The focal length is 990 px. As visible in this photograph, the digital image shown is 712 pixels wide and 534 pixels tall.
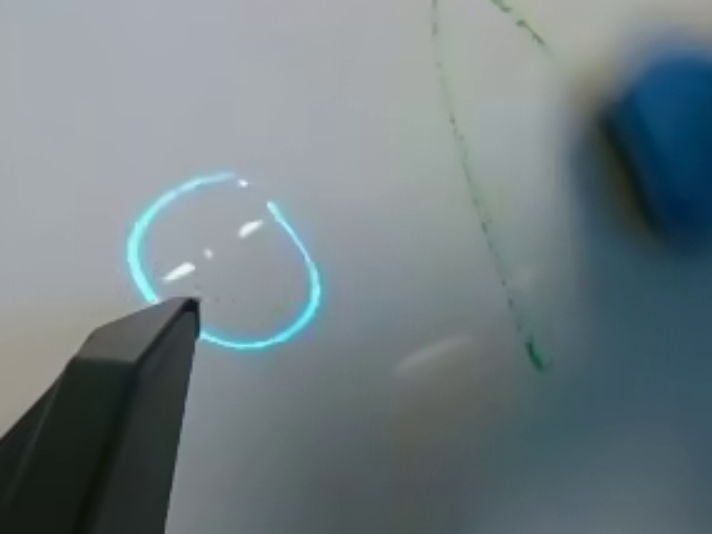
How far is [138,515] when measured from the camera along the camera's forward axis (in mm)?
98

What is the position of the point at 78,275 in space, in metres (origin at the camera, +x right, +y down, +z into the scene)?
(-0.042, 0.001, 0.152)

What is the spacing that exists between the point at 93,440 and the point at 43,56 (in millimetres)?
83

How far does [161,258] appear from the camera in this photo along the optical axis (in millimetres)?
158

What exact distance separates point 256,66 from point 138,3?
0.83 inches

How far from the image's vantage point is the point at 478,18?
0.19m

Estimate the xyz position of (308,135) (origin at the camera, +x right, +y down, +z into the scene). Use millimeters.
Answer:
(-8, -22, 172)

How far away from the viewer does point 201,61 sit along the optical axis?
0.17 metres

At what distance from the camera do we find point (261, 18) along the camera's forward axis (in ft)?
0.56

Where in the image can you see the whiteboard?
(348, 527)

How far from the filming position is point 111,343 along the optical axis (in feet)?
0.35

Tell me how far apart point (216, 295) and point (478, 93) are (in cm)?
6.5

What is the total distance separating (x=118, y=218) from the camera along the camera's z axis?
15.6 cm

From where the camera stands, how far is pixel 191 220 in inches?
6.33
